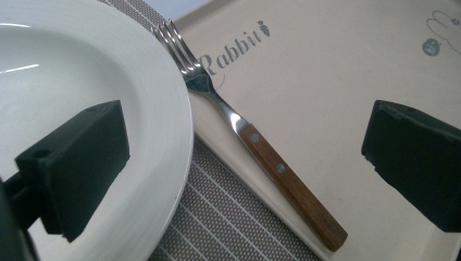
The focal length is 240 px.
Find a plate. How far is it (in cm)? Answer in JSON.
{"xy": [84, 60], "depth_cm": 16.4}
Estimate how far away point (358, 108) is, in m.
0.207
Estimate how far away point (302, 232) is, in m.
0.154
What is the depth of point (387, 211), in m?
0.174
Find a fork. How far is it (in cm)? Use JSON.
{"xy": [315, 215], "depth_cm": 15.2}
